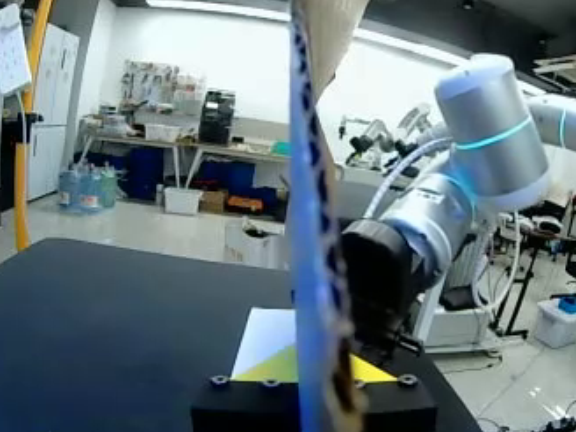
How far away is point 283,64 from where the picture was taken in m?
4.377

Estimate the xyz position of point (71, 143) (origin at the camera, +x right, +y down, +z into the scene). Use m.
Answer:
(-2.662, -0.869, 3.916)

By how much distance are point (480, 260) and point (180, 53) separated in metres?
4.216

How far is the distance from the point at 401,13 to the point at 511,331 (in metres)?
3.926

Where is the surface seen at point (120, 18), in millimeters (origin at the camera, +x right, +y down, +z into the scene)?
(-2368, -2697, 4227)

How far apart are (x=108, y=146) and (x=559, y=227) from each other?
4.669 metres

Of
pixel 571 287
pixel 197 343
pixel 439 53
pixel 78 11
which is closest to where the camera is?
pixel 197 343

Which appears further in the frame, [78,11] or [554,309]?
[78,11]

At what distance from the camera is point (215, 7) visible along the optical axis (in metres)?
4.237

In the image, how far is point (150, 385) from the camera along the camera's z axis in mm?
327

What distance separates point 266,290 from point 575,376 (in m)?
2.121

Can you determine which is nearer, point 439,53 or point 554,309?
point 554,309

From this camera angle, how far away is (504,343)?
1.949 metres

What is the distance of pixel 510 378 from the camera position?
1576 millimetres

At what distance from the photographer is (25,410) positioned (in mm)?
238

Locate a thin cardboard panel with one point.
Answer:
(322, 236)

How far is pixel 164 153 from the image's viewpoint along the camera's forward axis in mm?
4316

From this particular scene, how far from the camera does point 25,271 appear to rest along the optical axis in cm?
49.1
